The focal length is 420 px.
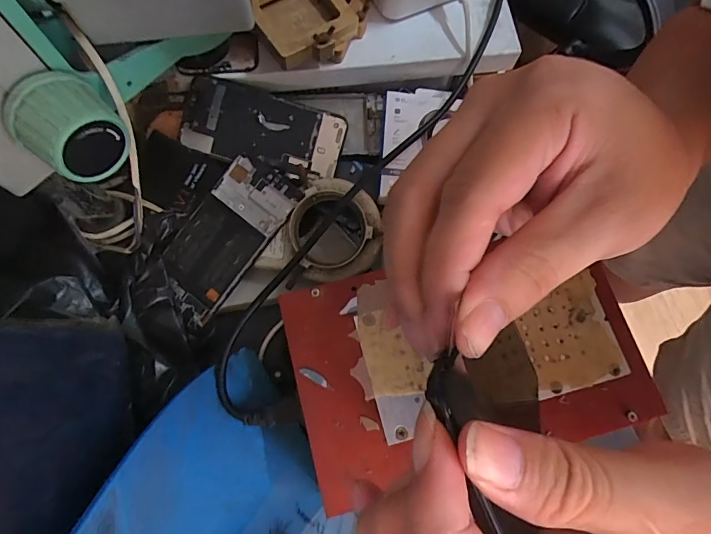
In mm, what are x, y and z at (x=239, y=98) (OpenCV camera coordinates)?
(-107, -156, 387)

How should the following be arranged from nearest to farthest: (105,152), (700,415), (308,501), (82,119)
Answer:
(82,119) < (105,152) < (308,501) < (700,415)

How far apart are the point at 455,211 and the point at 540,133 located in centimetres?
3.8

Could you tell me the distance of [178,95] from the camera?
1.287 ft

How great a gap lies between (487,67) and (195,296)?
0.351 meters

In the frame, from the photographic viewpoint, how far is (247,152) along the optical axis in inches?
15.38

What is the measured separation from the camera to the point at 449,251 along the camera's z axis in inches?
5.27

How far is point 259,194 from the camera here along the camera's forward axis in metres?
0.373

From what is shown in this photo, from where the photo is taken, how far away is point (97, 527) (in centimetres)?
20.2

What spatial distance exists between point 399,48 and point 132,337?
0.350 metres

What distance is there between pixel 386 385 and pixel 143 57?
0.877 ft

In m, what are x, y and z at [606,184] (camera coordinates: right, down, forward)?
(0.083, -0.027, 0.138)

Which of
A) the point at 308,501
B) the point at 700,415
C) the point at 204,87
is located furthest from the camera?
the point at 700,415

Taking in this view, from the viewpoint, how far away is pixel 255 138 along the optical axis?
39.3 cm

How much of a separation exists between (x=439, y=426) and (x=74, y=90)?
262 millimetres

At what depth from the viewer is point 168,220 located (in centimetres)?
37.5

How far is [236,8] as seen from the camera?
10.23 inches

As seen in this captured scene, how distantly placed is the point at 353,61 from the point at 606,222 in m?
0.324

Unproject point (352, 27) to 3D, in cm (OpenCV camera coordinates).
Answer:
(-0.3, -21.2, 37.2)

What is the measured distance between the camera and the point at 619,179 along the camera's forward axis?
0.138m

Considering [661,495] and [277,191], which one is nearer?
[661,495]

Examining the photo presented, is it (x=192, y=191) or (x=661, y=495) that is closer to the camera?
(x=661, y=495)

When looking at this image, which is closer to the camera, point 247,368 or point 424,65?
point 247,368
